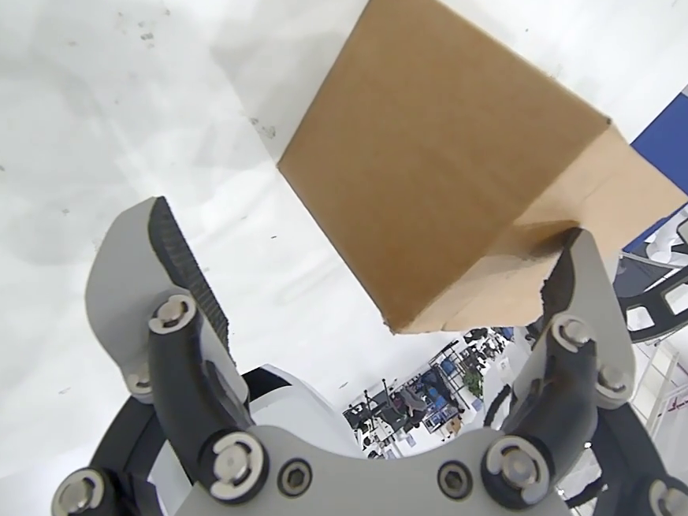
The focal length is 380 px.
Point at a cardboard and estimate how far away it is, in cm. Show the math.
Location: (443, 164)
Edges: (382, 312), (543, 74)
Span in pixels = √((543 − 382)² + (312 − 74)²) = 287 px
Physical span ≈ 7.8 cm
Depth = focal length × physical span ÷ span in pixels = 380 × 7.8 ÷ 287 = 10.3 cm
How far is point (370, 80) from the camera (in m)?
0.120
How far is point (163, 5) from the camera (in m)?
0.086
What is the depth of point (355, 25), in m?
0.123
